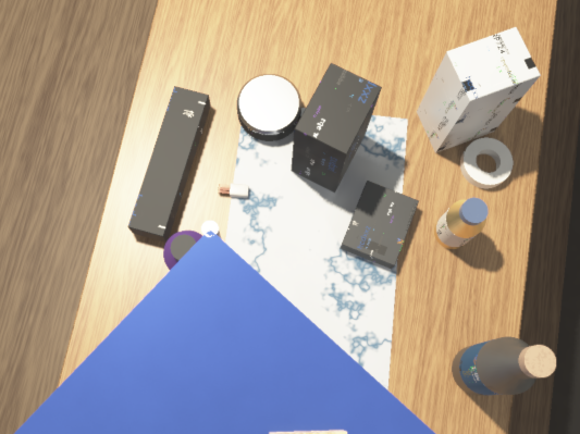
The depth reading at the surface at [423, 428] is 40.5 cm.
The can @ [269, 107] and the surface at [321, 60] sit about 11.5 cm from each other.
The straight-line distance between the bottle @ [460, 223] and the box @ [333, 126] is 19.0 cm.
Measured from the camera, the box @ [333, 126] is 84.1 cm away.
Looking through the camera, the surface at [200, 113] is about 97.2 cm away.
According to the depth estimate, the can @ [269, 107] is 97.9 cm from the camera.
